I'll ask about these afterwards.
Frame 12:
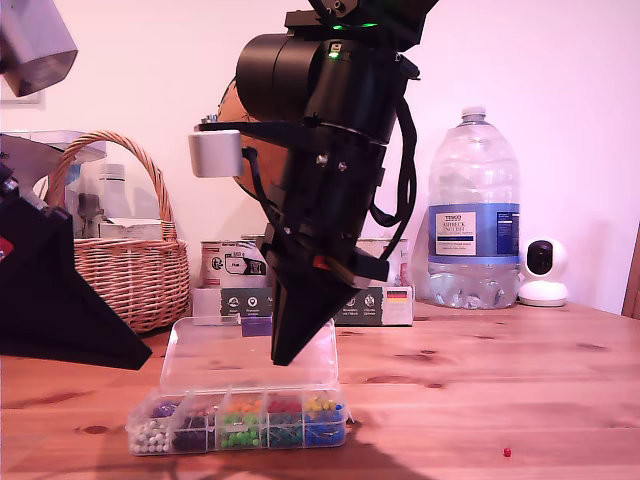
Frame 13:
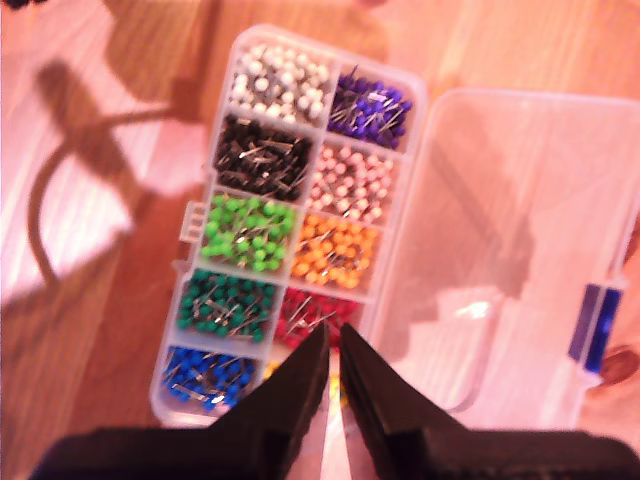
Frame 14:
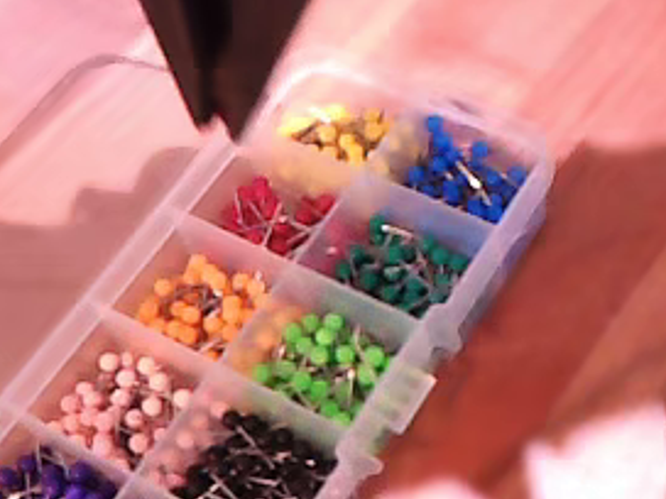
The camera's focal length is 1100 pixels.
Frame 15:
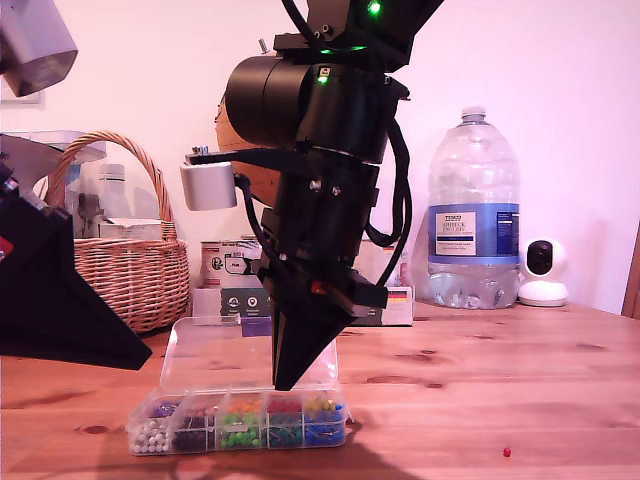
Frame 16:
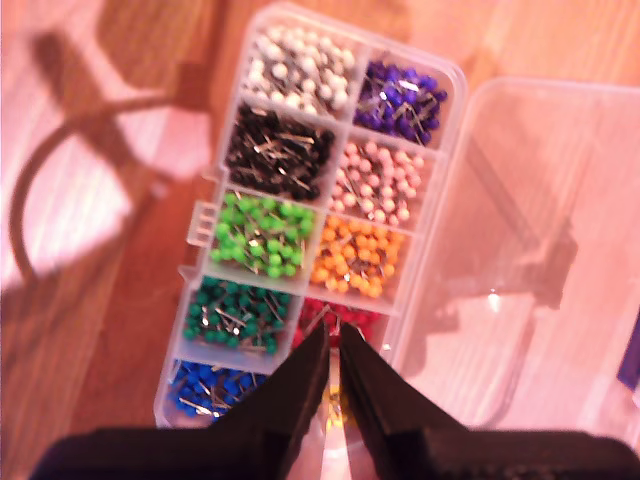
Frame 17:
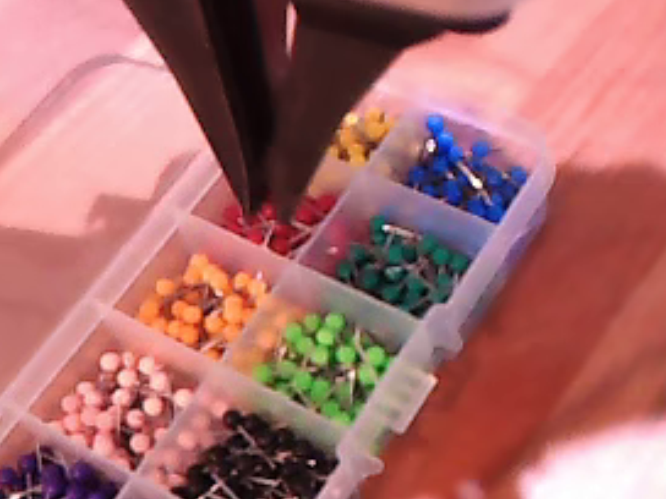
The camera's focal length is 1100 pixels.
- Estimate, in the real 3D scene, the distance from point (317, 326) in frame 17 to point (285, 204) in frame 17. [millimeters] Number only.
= 25
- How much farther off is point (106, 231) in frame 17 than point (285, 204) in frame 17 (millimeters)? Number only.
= 38
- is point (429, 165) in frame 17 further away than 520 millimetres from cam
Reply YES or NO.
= NO
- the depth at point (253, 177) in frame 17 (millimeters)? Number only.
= 206
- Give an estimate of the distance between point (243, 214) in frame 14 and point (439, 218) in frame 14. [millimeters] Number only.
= 45
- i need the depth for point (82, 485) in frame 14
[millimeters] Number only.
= 205
